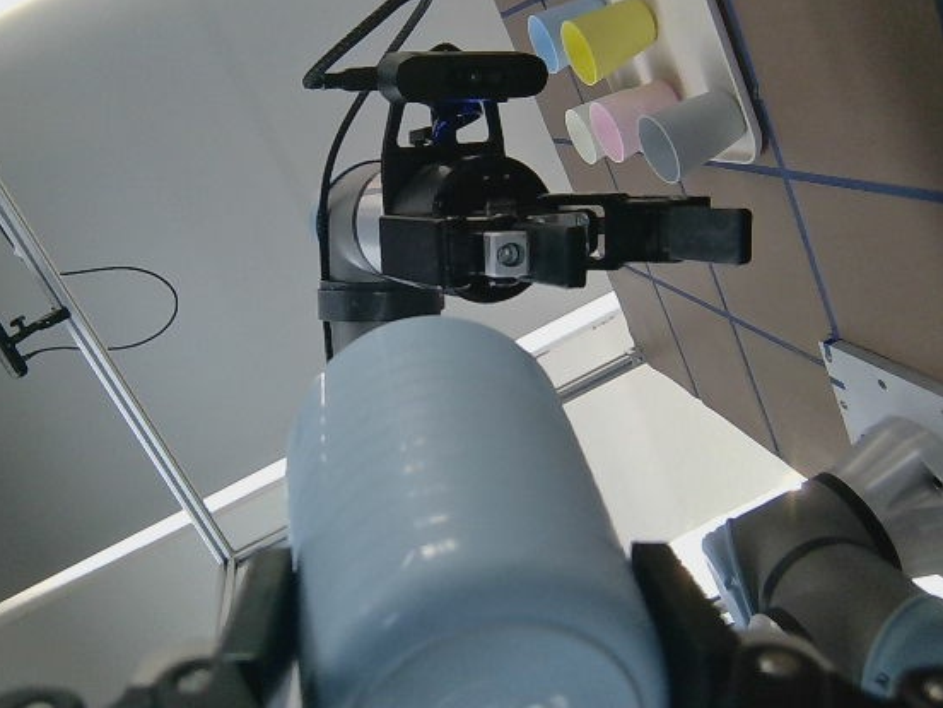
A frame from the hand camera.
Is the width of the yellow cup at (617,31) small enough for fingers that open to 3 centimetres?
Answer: nope
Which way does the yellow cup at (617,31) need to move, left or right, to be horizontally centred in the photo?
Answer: left
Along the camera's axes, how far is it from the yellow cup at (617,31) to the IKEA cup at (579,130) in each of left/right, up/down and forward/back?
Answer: 1.0 centimetres to the left; 7.9 centimetres down; 14.4 centimetres forward
